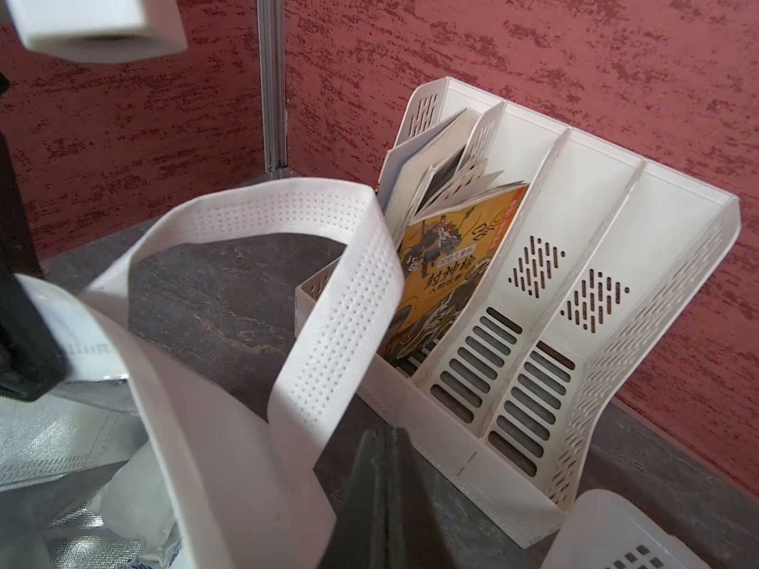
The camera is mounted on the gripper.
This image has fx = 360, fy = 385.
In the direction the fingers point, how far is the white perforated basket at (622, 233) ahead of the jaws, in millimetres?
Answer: 308 mm ahead.
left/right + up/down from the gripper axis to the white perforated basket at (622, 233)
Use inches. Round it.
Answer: Move 11 in to the right and 3 in down.
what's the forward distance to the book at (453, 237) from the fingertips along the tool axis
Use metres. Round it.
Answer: About 0.25 m along the axis.
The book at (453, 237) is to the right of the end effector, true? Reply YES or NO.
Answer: YES
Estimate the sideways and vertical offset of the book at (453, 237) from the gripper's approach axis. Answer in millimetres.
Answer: To line the gripper up with the book at (453, 237) in its own frame, it should move 66 mm to the right and 57 mm down.
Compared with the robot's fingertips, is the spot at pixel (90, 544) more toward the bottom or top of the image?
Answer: The spot at pixel (90, 544) is closer to the bottom edge than the robot's fingertips.
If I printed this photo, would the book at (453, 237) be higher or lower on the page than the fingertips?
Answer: In the photo, the book at (453, 237) appears higher than the fingertips.
